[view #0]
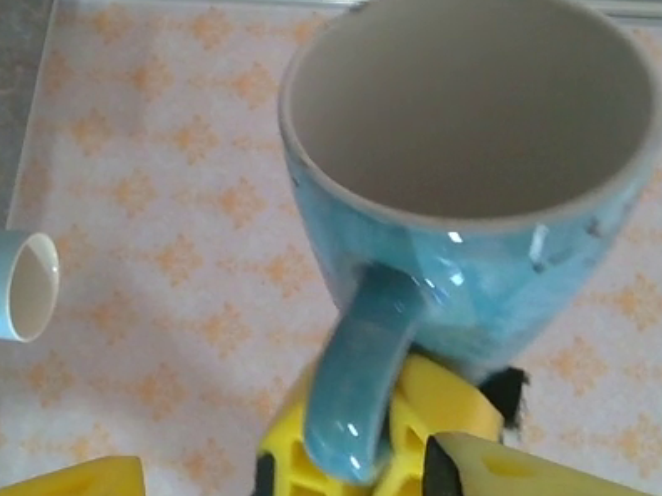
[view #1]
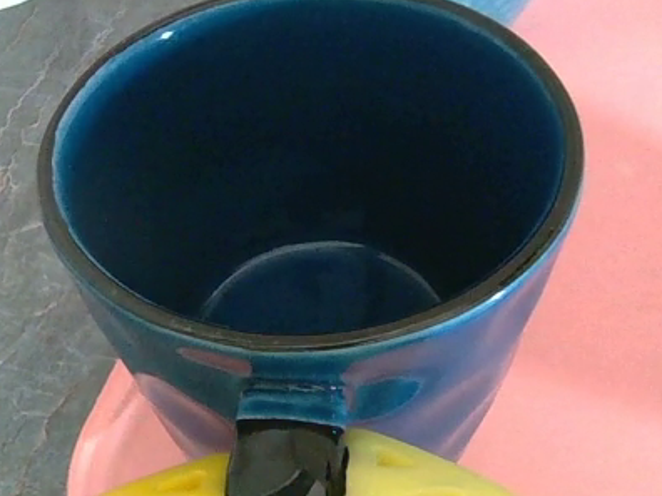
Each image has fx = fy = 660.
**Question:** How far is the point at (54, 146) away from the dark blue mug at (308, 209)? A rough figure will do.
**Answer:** around 78 mm

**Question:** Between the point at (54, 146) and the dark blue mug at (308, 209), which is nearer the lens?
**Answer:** the point at (54, 146)

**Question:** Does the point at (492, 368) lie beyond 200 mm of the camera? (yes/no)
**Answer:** no

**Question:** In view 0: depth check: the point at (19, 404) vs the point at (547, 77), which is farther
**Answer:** the point at (19, 404)

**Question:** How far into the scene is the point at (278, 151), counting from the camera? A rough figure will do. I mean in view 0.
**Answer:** around 741 mm

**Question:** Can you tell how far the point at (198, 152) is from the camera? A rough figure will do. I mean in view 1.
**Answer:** around 150 mm

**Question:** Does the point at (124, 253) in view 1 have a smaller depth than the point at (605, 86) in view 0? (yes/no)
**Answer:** yes

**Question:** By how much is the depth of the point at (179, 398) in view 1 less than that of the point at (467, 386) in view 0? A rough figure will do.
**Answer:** 72 mm

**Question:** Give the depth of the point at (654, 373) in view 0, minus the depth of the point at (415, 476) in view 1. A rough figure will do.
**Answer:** 624 mm

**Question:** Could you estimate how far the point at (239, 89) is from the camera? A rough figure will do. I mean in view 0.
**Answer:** around 756 mm

